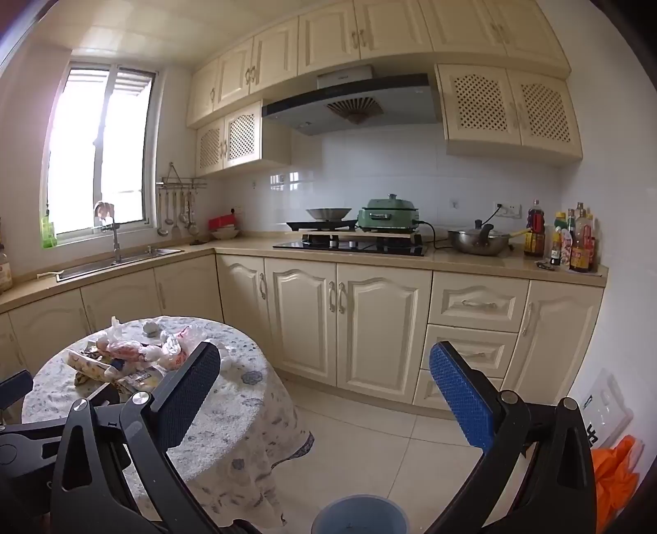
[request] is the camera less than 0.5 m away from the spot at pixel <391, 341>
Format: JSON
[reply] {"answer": false}
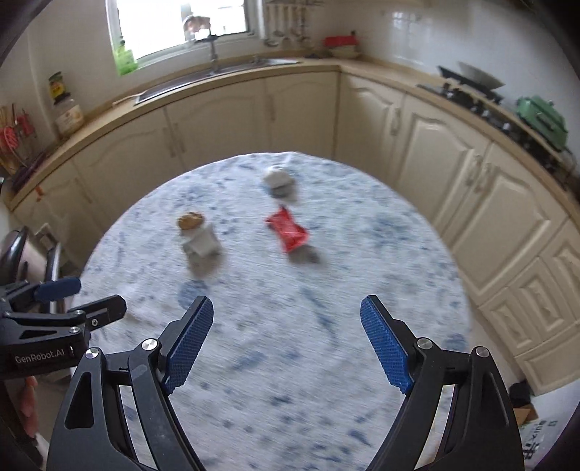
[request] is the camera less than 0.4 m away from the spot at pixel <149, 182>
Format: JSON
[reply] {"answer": false}
